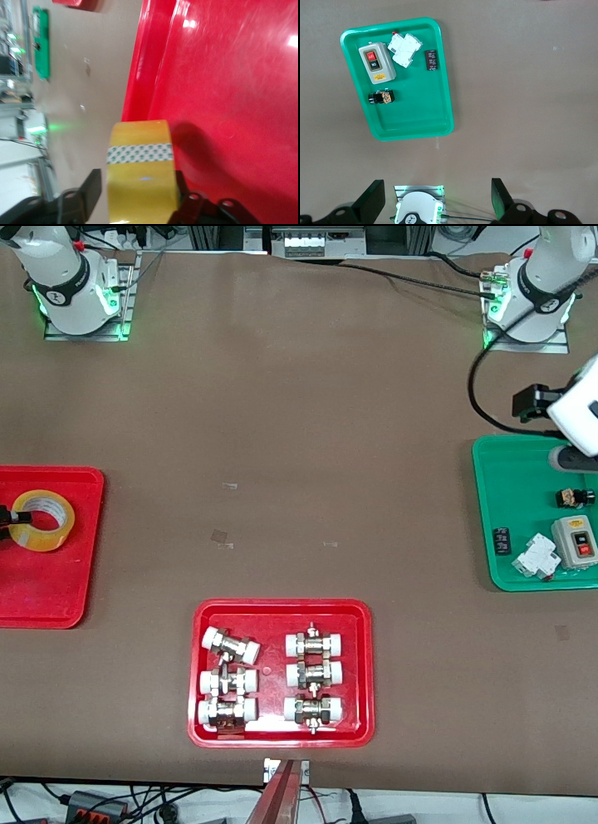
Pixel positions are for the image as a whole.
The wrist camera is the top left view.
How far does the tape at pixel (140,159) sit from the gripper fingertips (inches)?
1.6 in
